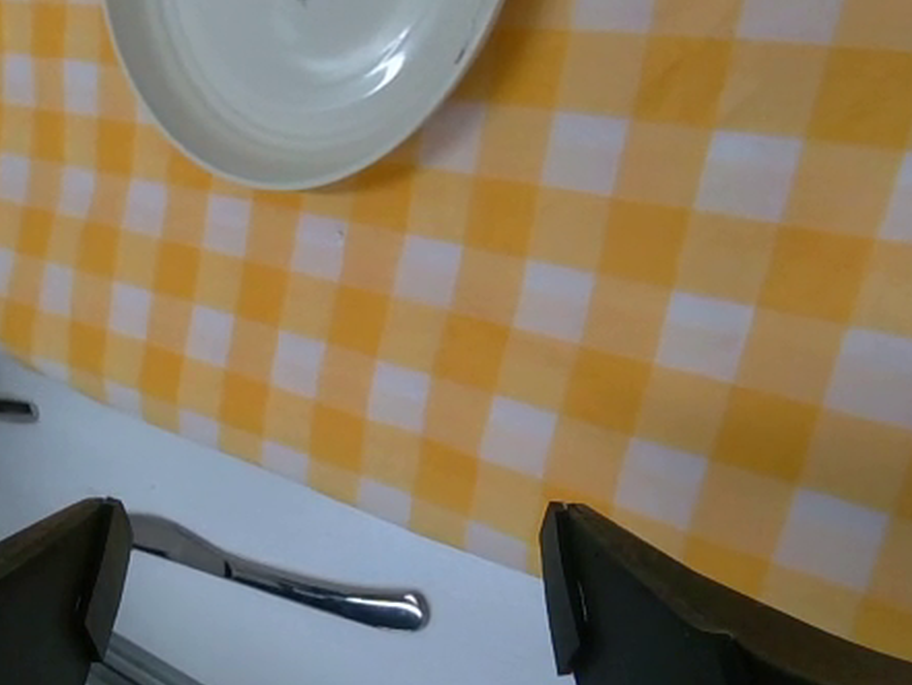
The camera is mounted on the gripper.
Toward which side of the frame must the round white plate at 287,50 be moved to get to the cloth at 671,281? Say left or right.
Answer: Right.
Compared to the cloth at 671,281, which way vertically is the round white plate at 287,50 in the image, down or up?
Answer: Up.
